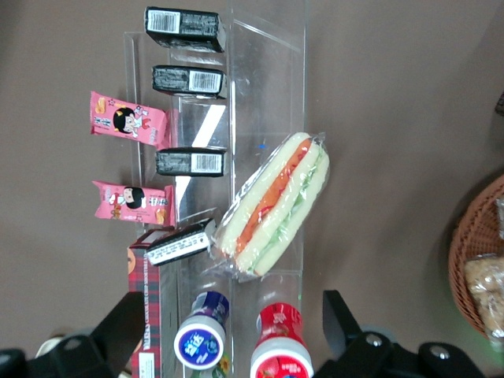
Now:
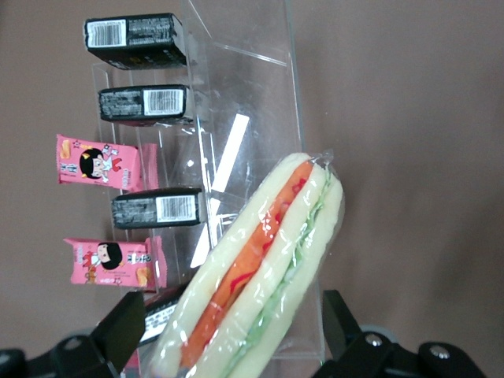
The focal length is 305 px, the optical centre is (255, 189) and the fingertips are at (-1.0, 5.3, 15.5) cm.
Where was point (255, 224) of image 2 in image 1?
[274, 177]
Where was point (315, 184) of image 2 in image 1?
[312, 155]
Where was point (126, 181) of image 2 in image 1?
[153, 138]
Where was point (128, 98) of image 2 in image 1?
[177, 75]
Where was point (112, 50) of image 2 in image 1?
[165, 35]
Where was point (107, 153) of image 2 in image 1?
[138, 113]
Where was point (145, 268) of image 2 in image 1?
[163, 210]
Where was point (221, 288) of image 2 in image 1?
[255, 212]
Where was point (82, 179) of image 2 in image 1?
[114, 132]
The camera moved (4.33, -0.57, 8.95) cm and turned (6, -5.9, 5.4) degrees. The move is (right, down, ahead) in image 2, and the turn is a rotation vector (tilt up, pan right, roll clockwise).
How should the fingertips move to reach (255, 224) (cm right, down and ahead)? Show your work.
In image 1: (274, 177)
Lens distortion: small
Without the rotation = (274, 177) rotated by (-6, 5.9, -5.4) degrees = (306, 206)
Disparity in x = 306 - 255 = 51 px
Pixels from centre = 306 - 255 = 51 px
Depth = (focal length · move right - pixels from centre · move ahead) / disparity = (305 · 4.33 - 51 · 8.95) / 51 = (1320.65 - 456.45) / 51 = 864.2 / 51 = 16.9 cm
Right of the camera = (x - centre x) · depth / focal length = (255 - 255) · 16.9 / 305 = 0.0 cm
Down from the camera = (y - centre y) · depth / focal length = (224 - 189) · 16.9 / 305 = 1.9 cm
Offset = (right, down, depth) - fingertips = (0.0, 1.9, 16.9) - (-1.0, 5.3, 15.5) = (1.0, -3.4, 1.4) cm
Would closing now pinch that exact spot? no
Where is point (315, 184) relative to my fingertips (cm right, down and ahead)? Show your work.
In image 1: (312, 155)
Lens distortion: small
Without the rotation = (312, 155) rotated by (-6, 5.9, -5.4) degrees = (343, 180)
Disparity in x = 343 - 315 = 28 px
Pixels from centre = 343 - 255 = 88 px
Depth = (focal length · move right - pixels from centre · move ahead) / disparity = (305 · 4.33 - 88 · 8.95) / 28 = (1320.65 - 787.6) / 28 = 533.05 / 28 = 19.0 cm
Right of the camera = (x - centre x) · depth / focal length = (315 - 255) · 19.0 / 305 = 3.7 cm
Down from the camera = (y - centre y) · depth / focal length = (184 - 189) · 19.0 / 305 = -0.3 cm
Offset = (right, down, depth) - fingertips = (3.7, -0.3, 19.0) - (-1.0, 5.3, 15.5) = (4.7, -5.6, 3.5) cm
Would closing now pinch that exact spot? no
